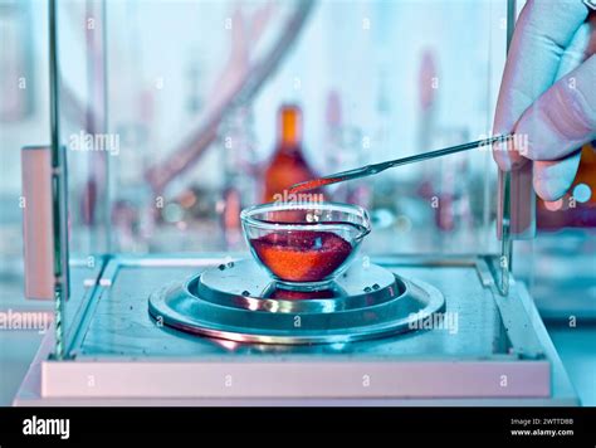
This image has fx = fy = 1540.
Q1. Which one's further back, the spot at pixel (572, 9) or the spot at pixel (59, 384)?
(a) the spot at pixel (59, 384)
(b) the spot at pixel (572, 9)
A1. b

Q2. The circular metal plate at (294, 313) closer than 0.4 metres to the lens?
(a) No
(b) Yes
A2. a

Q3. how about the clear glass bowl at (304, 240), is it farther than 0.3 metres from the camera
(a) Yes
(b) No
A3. a

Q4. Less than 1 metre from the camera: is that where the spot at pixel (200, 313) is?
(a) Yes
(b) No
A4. a

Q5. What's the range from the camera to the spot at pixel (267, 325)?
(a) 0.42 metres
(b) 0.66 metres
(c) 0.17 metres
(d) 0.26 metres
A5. b

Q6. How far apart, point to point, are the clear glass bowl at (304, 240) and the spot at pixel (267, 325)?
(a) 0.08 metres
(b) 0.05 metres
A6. b

